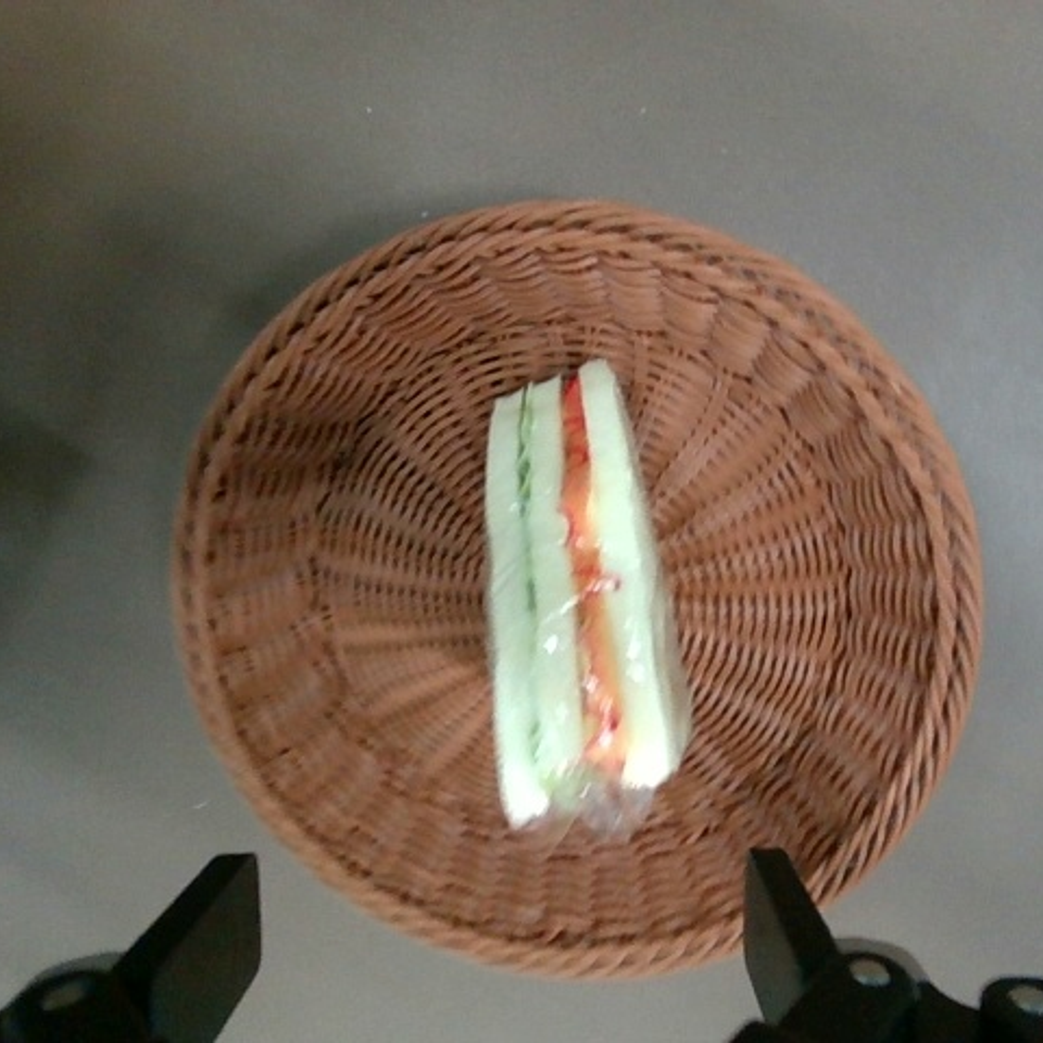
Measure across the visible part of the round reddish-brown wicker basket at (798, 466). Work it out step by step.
Actual span ≈ 28.7 cm
Edges: (232, 767), (924, 406)
Span in the image = √((924 − 232)² + (767 − 406)²) = 781 px
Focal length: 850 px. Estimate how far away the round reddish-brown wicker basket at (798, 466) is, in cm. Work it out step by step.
Distance from the camera = focal length × actual span / span in the image = 850 × 28.7 / 781 = 31.2 cm
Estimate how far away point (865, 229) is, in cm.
31.2
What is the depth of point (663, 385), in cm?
31.7
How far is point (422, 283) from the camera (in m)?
0.283
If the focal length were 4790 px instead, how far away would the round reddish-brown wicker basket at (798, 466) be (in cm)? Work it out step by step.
Distance from the camera = focal length × actual span / span in the image = 4790 × 28.7 / 781 = 176.0 cm
